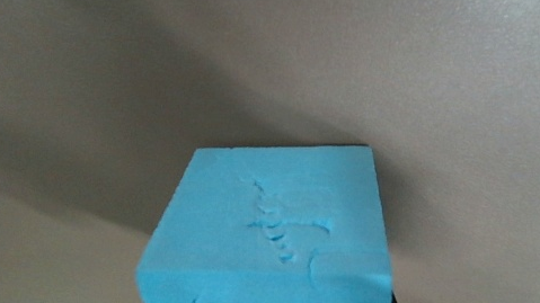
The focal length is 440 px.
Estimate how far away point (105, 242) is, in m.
0.176
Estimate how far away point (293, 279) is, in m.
0.101
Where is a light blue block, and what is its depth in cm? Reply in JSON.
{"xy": [263, 269], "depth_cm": 10.2}
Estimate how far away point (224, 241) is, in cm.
11.0
